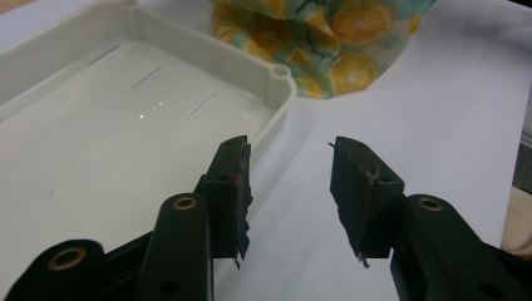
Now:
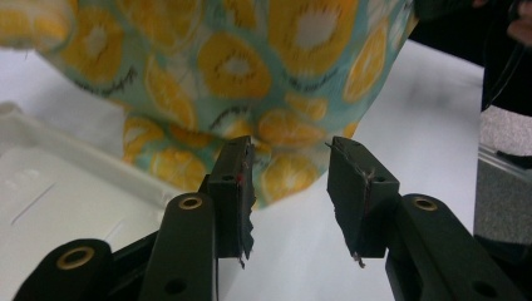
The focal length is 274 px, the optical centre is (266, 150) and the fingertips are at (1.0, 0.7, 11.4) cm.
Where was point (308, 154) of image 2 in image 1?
[370, 55]
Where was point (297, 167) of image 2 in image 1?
[361, 66]
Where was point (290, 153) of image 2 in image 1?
[355, 53]
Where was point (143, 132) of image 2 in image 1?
[232, 19]
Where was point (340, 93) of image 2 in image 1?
out of view
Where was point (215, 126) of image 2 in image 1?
[300, 9]
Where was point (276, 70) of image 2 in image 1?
out of view
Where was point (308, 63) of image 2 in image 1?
out of view
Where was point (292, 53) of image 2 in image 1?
out of view
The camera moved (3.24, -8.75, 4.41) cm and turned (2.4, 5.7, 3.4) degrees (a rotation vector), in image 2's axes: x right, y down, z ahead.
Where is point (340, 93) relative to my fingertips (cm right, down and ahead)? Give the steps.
Same point in image 1: out of view, so can't triangulate
Depth by eye: about 16.0 cm
Right of the camera = (x - centre x) * depth / focal length = (340 - 266) * 16.0 / 274 = 4.3 cm
Down from the camera = (y - centre y) * depth / focal length = (93 - 150) * 16.0 / 274 = -3.3 cm
From the fingertips = (right, down, depth) - fingertips = (4.3, -3.3, 16.0) - (1.0, 0.7, 11.4) = (3.3, -4.0, 4.6) cm
Between the fingers? no
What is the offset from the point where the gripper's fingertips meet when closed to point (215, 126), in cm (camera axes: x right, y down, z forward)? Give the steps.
Same point in image 1: (300, 9)
Lens distortion: small
Corrected for the turn = (300, 9) rotated by (-2.4, -5.7, -3.4) degrees = (264, 23)
Disparity in y = 23 - 126 = -103 px
Pixels from centre = 23 - 150 = -127 px
Depth = (focal length * move down - pixels from centre * move ahead) / disparity = (274 * (-8.75) - (-127) * 4.41) / (-103) = (-2397.5 - (-560.07)) / (-103) = -1837.43 / (-103) = 17.8 cm
Right of the camera = (x - centre x) * depth / focal length = (215 - 266) * 17.8 / 274 = -3.3 cm
Down from the camera = (y - centre y) * depth / focal length = (126 - 150) * 17.8 / 274 = -1.6 cm
From the fingertips = (right, down, depth) - fingertips = (-3.3, -1.6, 17.8) - (1.0, 0.7, 11.4) = (-4.3, -2.3, 6.4) cm
Between the fingers? no
